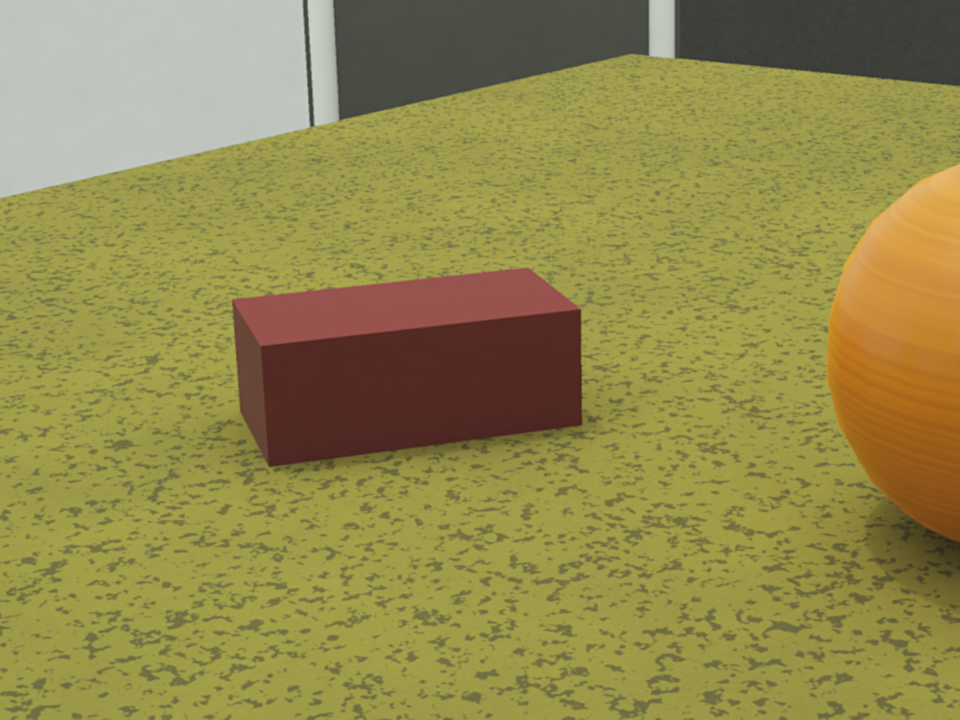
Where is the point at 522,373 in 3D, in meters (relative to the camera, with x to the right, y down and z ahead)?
(0.008, 0.003, 0.352)

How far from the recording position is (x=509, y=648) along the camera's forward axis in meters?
0.270

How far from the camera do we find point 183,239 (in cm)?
51.1

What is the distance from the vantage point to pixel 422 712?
252mm

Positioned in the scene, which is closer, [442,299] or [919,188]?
[919,188]

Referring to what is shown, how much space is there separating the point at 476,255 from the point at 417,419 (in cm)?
14.3

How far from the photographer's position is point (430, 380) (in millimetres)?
347

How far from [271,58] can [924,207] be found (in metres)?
3.312

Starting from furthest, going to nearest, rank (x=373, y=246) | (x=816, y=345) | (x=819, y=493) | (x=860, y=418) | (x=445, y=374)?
(x=373, y=246), (x=816, y=345), (x=445, y=374), (x=819, y=493), (x=860, y=418)

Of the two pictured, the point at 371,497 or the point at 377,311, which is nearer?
the point at 371,497

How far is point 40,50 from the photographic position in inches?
137.72

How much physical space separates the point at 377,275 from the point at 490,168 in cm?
13.0

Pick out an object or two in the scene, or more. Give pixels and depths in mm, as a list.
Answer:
- block (406, 364): 344 mm

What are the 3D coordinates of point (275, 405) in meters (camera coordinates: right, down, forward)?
(-0.039, 0.009, 0.339)

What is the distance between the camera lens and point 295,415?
34.1 cm

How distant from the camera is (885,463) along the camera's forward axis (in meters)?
0.283

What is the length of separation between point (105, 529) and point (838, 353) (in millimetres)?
131

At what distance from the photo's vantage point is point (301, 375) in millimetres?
339
